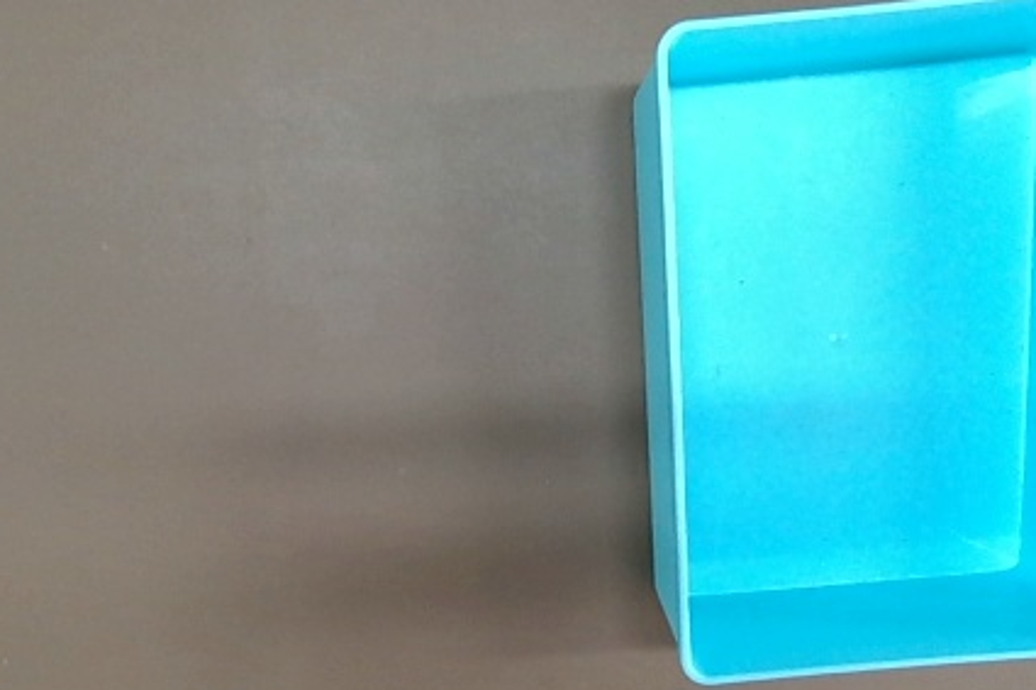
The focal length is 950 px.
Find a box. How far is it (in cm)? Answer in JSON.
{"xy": [915, 203], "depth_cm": 52.9}
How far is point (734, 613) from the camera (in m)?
0.553
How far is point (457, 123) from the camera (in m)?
0.527
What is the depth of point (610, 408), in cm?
55.4
